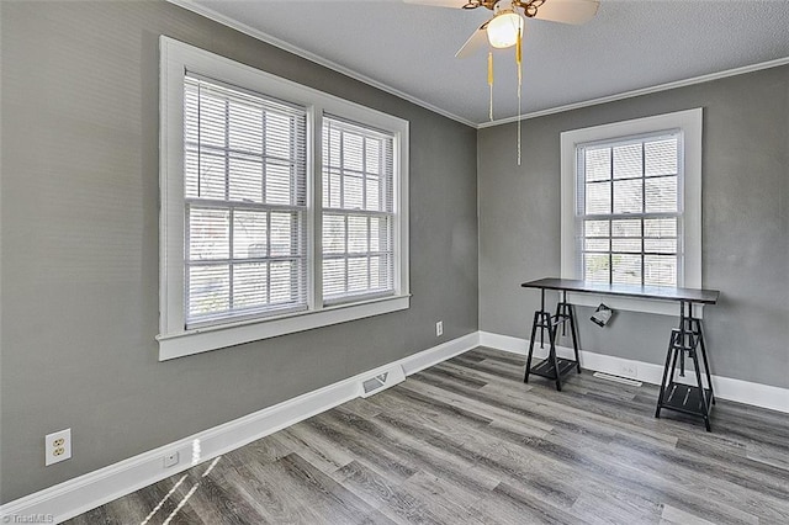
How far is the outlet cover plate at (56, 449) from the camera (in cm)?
180.6
